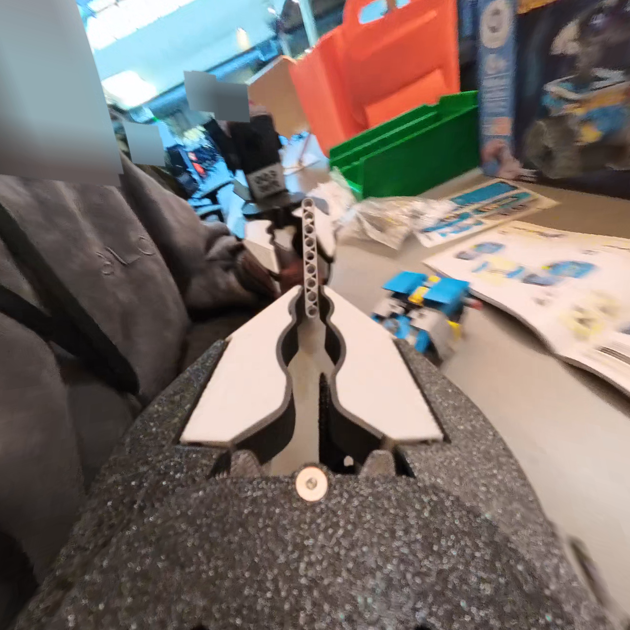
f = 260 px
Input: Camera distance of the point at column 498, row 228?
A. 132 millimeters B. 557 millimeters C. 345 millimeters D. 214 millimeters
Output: C. 345 millimeters
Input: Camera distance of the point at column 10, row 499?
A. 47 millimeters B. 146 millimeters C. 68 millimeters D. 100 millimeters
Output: B. 146 millimeters
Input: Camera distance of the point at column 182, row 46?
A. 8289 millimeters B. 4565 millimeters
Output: B. 4565 millimeters
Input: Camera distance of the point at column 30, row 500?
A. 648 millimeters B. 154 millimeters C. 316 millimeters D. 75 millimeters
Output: B. 154 millimeters
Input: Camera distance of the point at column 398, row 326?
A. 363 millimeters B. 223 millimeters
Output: B. 223 millimeters
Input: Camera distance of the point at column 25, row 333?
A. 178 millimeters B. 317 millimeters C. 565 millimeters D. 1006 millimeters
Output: A. 178 millimeters
